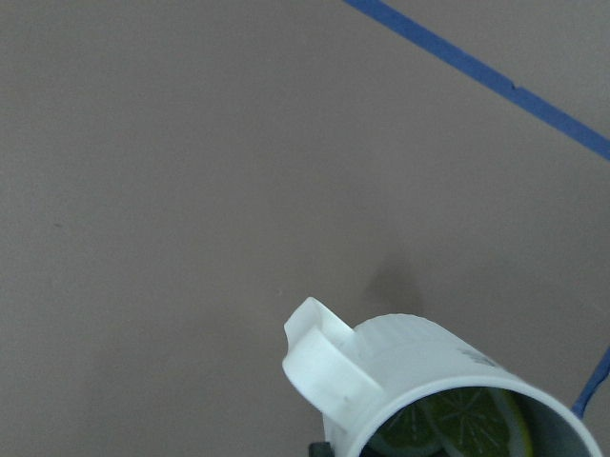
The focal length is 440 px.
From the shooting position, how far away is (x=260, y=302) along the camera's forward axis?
24.9 centimetres

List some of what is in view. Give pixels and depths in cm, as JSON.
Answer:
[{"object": "lemon", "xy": [458, 423], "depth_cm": 18.7}]

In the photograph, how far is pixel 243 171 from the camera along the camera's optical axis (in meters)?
0.24

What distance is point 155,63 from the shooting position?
0.765 ft

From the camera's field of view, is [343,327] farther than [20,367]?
No

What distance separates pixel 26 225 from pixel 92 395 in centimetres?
10.2

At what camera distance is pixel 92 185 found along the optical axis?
0.781ft

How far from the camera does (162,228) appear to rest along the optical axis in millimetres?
242

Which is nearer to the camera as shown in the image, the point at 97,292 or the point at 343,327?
the point at 343,327

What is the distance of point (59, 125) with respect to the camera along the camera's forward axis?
234 mm

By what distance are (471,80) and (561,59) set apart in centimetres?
5.3

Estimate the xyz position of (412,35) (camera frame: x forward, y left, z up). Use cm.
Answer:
(23.8, -5.8, 10.5)

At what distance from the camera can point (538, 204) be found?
0.25 m

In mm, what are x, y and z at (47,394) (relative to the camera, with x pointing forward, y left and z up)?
(248, 145, -93)

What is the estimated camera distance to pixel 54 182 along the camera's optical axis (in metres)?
0.24

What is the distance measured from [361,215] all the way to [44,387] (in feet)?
0.67

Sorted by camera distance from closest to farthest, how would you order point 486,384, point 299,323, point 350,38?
point 486,384
point 299,323
point 350,38

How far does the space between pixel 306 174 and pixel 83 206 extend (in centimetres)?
12.2
